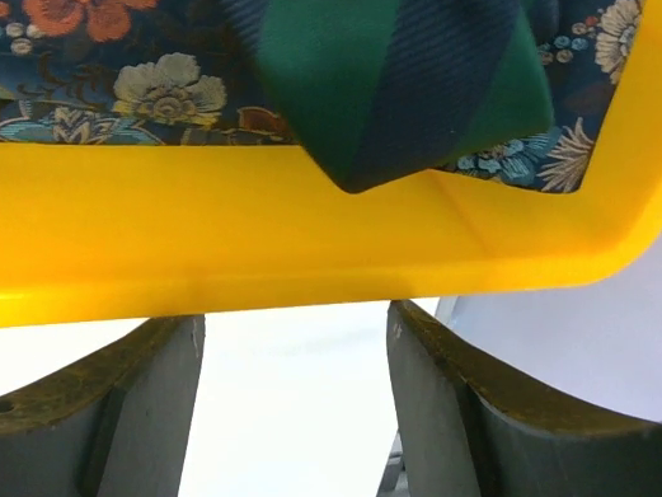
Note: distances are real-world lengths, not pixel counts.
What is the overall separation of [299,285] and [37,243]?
2.14 inches

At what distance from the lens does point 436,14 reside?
3.92 inches

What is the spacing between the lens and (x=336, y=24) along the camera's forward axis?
3.88 inches

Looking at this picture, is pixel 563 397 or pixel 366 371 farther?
pixel 366 371

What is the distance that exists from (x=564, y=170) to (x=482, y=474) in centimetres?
9.3

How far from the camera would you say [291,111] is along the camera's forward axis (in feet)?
0.353

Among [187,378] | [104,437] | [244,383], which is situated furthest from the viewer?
[244,383]

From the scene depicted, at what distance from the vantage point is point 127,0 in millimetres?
106

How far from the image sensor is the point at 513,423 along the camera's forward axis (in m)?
0.064

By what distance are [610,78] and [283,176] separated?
80 millimetres

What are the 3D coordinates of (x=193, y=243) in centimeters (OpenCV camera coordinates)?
(-2.9, -0.1, 11.6)

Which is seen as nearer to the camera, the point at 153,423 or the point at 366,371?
the point at 153,423

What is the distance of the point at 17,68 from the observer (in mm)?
105

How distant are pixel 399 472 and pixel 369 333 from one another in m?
0.139

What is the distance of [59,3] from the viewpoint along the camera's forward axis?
0.102m

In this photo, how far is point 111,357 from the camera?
0.096m

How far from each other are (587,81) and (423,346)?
0.075 meters

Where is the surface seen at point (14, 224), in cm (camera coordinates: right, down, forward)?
(-6.7, -0.5, 11.2)

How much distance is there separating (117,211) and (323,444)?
20.3 cm

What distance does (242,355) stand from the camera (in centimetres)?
22.5

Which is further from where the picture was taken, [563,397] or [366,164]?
[366,164]

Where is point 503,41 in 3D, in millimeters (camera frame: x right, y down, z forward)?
(33, -39, 105)

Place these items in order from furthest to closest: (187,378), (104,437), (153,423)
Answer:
(187,378), (153,423), (104,437)
